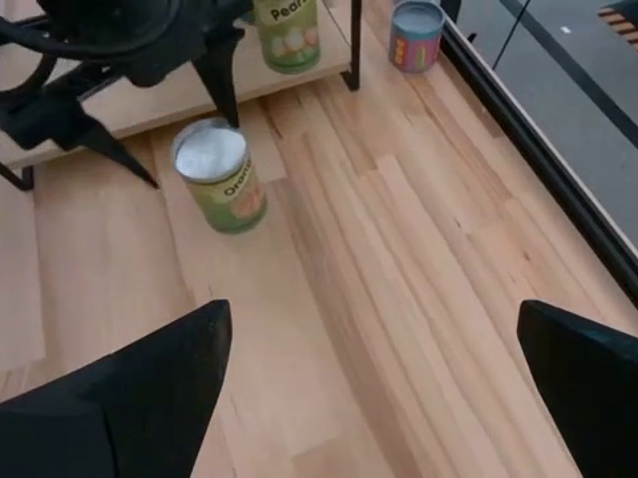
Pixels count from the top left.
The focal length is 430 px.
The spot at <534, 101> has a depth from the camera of 1601 mm.
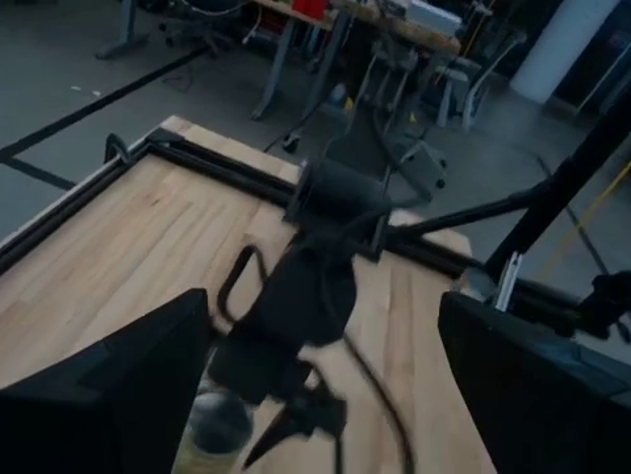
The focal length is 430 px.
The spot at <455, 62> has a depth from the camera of 3173 mm.
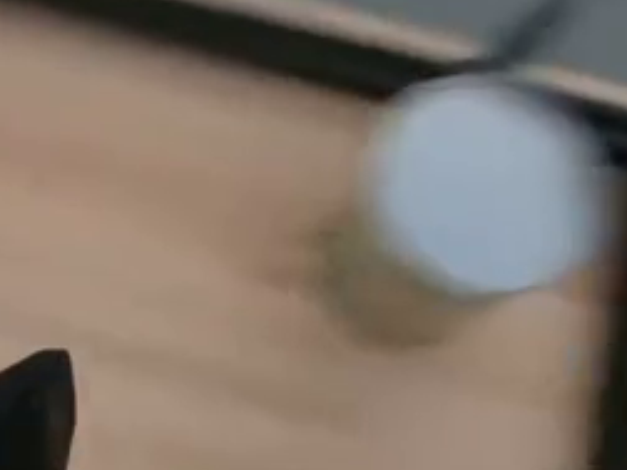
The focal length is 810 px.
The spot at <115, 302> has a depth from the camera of 316 mm.
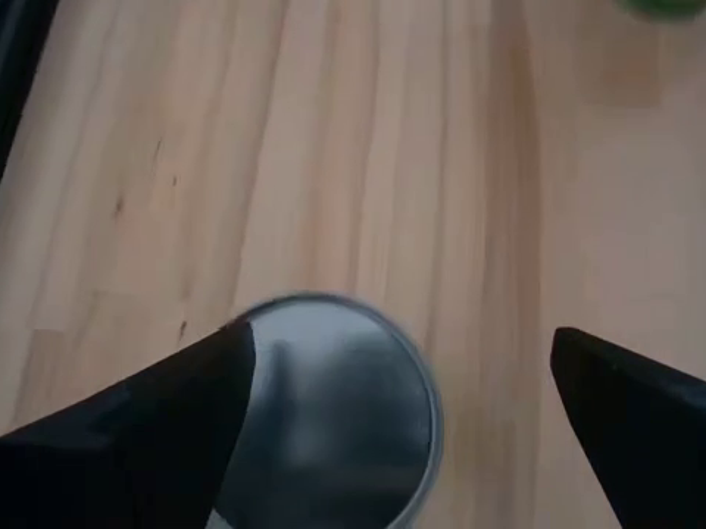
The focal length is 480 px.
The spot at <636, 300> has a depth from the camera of 219 mm.
